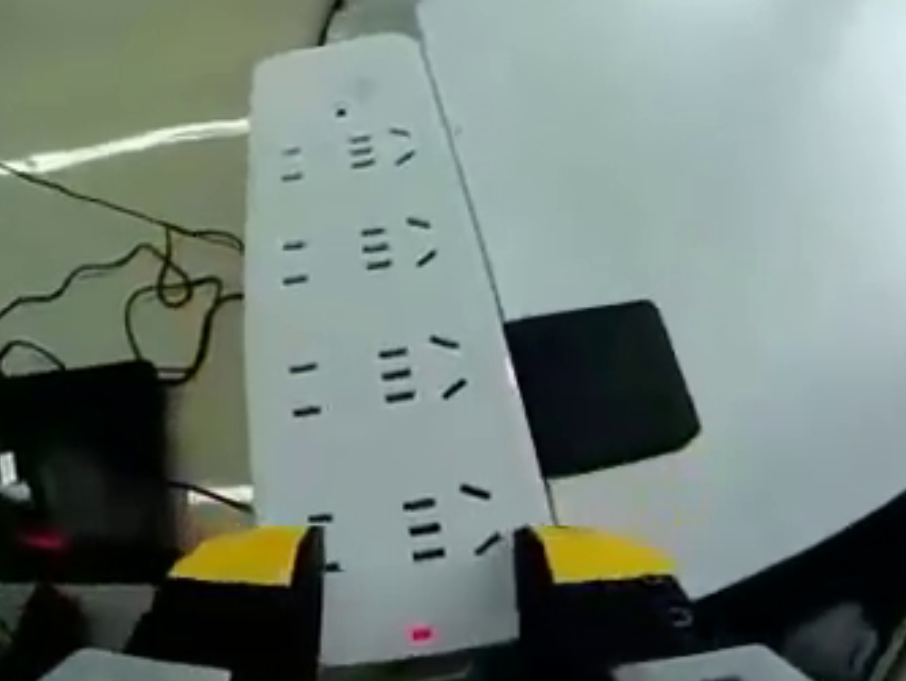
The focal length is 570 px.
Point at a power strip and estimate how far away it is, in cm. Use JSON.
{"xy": [387, 341], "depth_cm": 15.6}
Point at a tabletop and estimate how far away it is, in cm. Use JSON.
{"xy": [806, 156], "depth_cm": 23.4}
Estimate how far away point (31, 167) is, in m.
1.226
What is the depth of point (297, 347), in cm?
15.7
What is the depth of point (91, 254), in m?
1.082
